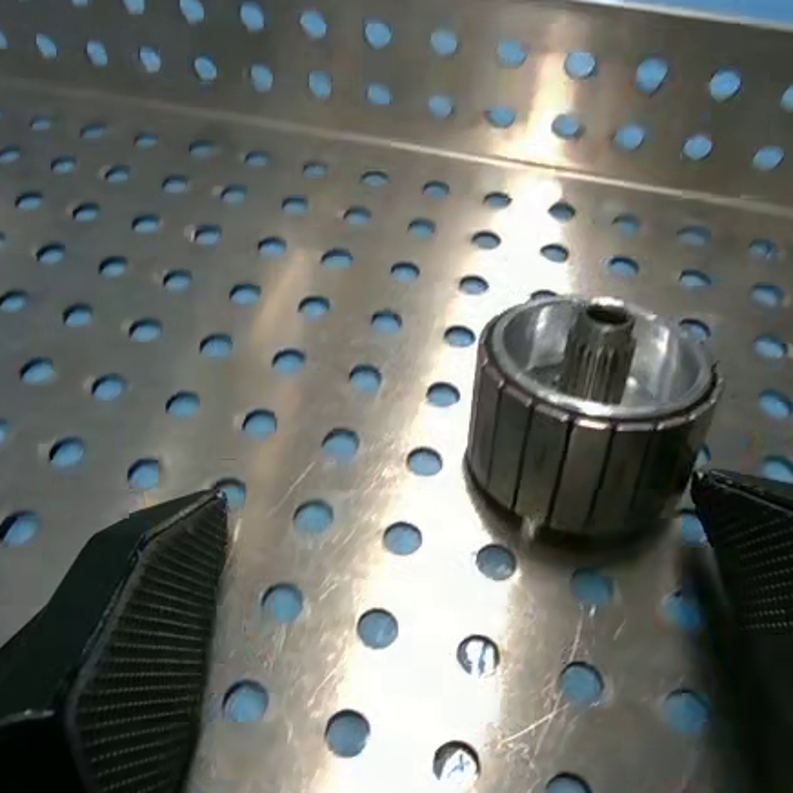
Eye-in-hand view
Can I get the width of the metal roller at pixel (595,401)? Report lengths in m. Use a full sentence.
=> A grasp on the metal roller at pixel (595,401) requires a jaw opening of about 0.034 meters.
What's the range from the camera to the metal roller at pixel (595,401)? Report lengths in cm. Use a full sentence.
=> Measured from the camera, the metal roller at pixel (595,401) is 10.4 centimeters away.
